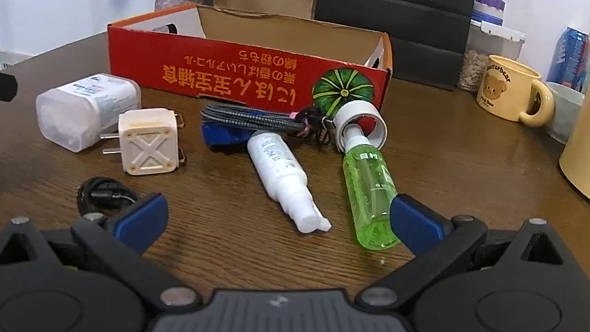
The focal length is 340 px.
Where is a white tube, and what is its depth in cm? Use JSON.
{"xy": [283, 178], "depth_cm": 21.7}
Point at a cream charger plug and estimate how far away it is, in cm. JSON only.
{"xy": [147, 133], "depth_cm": 22.5}
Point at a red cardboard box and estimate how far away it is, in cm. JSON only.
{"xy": [257, 60], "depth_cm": 33.0}
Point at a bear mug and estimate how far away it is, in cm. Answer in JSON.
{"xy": [510, 87], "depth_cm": 41.2}
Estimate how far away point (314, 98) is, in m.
0.332
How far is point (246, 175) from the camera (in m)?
0.254
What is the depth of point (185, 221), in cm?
20.1
